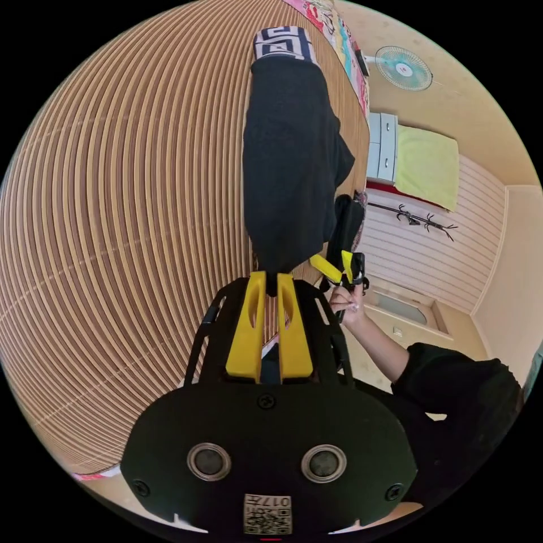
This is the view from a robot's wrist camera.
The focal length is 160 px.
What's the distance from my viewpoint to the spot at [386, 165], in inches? 48.0
